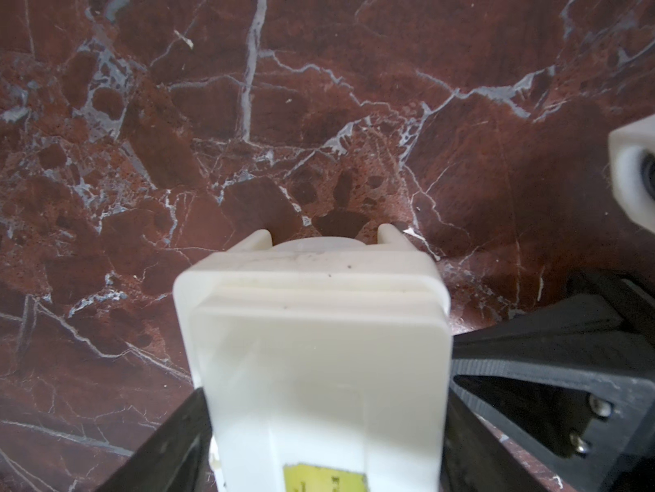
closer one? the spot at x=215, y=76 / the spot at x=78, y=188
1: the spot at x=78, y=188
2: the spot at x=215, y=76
2
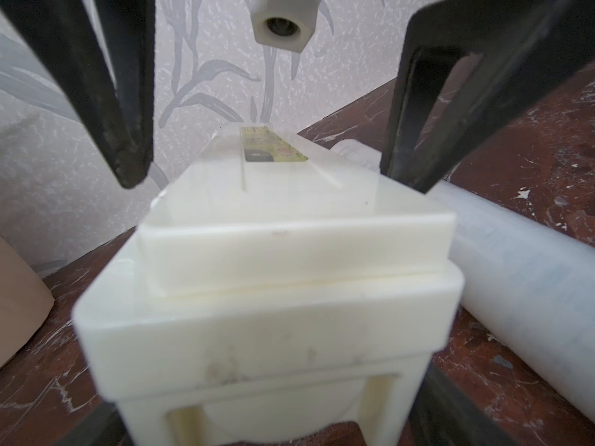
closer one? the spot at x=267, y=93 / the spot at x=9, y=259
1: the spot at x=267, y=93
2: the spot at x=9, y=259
2
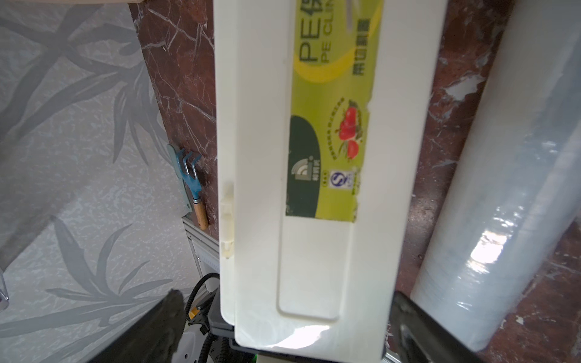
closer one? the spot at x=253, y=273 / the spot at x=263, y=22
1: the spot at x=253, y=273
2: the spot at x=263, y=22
2
